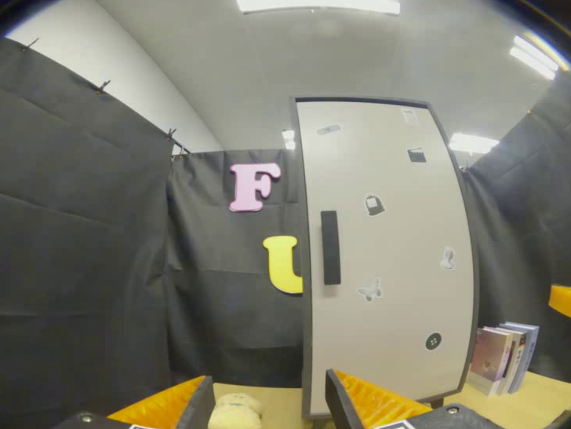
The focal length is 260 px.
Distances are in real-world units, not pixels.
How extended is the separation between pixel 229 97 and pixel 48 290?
10.023 ft

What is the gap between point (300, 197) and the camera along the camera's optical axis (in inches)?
20.67

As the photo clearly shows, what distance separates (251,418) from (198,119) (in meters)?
3.58

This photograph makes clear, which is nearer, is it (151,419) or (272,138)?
(151,419)

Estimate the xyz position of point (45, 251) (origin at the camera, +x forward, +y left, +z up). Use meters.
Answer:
(0.545, 0.808, -0.110)

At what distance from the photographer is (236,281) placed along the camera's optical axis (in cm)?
118.2

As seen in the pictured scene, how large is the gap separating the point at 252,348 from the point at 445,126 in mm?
3571

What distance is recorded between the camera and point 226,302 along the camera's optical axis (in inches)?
44.57

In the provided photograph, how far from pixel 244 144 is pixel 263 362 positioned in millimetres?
3758

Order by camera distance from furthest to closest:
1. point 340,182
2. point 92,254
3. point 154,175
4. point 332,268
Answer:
point 154,175, point 92,254, point 340,182, point 332,268

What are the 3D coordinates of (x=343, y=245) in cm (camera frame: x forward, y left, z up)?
(48.5, -11.5, -6.8)

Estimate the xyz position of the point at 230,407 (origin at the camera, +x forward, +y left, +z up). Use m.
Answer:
(0.470, 0.135, -0.582)

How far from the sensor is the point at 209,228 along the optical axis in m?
1.33

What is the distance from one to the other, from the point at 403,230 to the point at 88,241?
41.84 inches

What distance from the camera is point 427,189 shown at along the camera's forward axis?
0.51 metres

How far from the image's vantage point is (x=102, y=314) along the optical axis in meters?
0.72

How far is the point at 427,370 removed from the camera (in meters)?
0.39

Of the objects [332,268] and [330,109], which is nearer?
[332,268]

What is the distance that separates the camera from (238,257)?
4.176 feet

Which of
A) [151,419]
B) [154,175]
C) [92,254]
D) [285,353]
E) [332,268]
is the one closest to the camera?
[151,419]

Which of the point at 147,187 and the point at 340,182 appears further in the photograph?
the point at 147,187

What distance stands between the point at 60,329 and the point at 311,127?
1076 millimetres

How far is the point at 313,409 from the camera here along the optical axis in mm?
385
